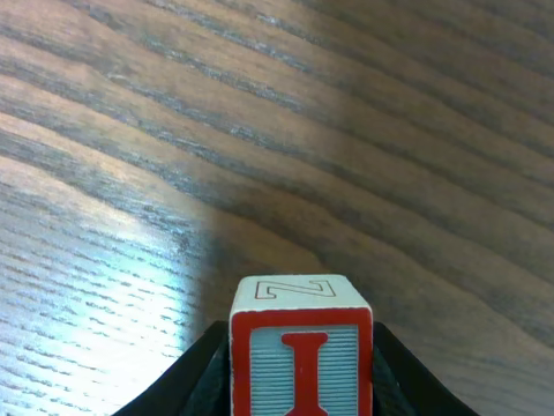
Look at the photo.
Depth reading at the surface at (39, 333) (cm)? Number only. 11
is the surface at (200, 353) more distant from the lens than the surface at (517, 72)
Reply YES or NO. NO.
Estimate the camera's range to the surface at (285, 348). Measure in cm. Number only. 8
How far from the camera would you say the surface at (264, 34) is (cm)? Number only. 10
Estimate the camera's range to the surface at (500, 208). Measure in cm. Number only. 11
